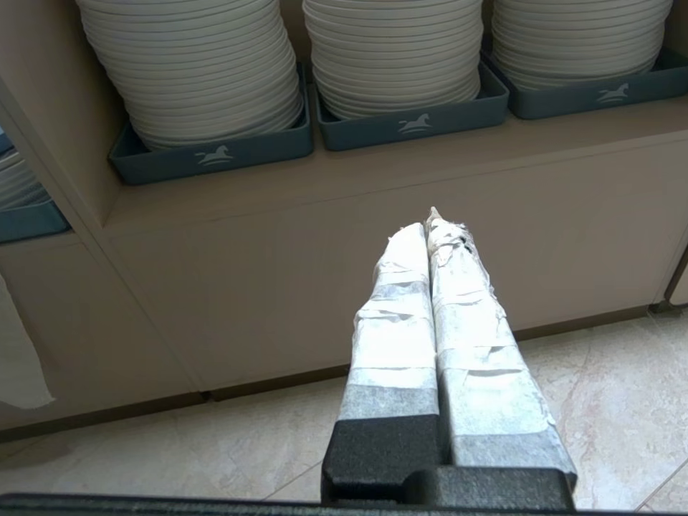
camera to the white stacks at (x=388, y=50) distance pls 55.9cm
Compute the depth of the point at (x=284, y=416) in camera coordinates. 80.4cm
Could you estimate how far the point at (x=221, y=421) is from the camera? 81.7cm
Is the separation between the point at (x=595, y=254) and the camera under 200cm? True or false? true
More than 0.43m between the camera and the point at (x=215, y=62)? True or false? true
